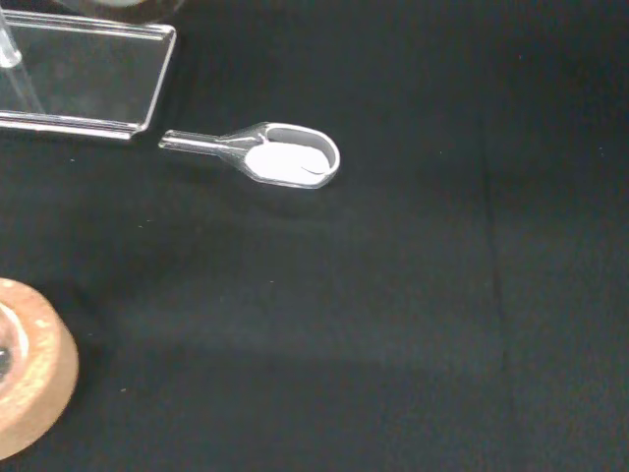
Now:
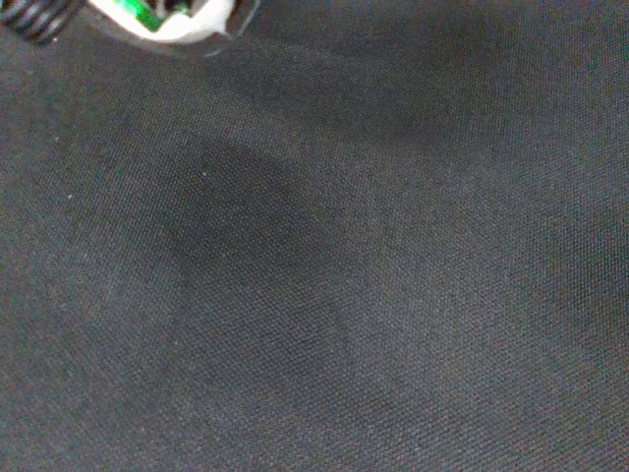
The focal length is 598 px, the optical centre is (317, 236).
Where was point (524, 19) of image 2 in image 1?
[400, 193]
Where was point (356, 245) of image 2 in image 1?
[337, 304]
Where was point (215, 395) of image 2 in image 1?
[291, 367]
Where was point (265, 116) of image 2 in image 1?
[292, 252]
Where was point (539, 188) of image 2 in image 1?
[410, 271]
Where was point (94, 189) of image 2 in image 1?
[228, 293]
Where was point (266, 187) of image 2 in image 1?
[298, 284]
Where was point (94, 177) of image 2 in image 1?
[227, 288]
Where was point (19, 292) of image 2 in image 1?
[209, 337]
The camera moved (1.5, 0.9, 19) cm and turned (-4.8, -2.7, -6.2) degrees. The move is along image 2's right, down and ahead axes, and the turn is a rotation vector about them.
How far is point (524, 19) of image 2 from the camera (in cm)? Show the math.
In image 1: (400, 193)
Lens distortion: small
Without the rotation = (400, 193) rotated by (4.8, 2.7, 6.2) degrees = (437, 153)
Parallax in y = 153 - 19 = 134 px
Pixels from centre = 153 - 236 = -83 px
Depth = (focal length * move down - pixels from centre * move ahead) / parallax = (598 * 0.9 - (-83) * 19) / 134 = (538.2 - (-1577)) / 134 = 2115.2 / 134 = 15.8 cm
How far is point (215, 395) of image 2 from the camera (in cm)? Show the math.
In image 1: (291, 367)
Lens distortion: small
Without the rotation = (291, 367) rotated by (4.8, 2.7, 6.2) degrees = (308, 313)
Parallax in x = 308 - 215 = 93 px
Pixels from centre = 308 - 317 = -9 px
Depth = (focal length * move right - pixels from centre * move ahead) / parallax = (598 * 1.5 - (-9) * 19) / 93 = (897 - (-171)) / 93 = 1068 / 93 = 11.5 cm
